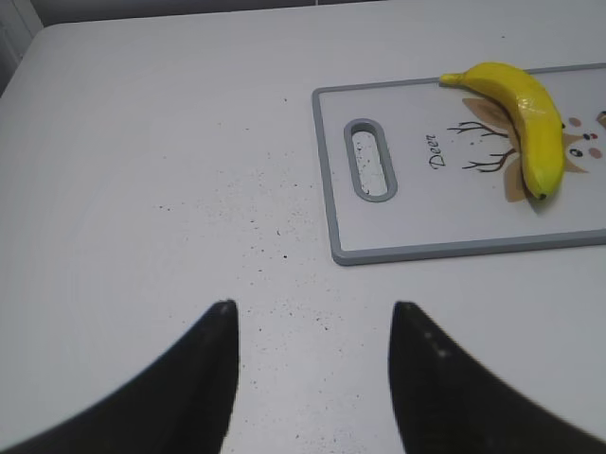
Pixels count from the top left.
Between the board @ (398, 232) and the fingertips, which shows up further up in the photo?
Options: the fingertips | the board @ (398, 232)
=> the board @ (398, 232)
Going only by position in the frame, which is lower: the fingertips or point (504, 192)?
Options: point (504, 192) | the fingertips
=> the fingertips
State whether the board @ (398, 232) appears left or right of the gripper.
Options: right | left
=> right
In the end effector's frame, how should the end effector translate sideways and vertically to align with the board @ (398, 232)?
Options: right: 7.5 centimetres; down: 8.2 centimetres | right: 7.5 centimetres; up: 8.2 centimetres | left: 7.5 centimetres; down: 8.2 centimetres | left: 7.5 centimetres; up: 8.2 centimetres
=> right: 7.5 centimetres; down: 8.2 centimetres
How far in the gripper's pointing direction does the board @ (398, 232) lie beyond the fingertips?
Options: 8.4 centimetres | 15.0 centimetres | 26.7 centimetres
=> 26.7 centimetres
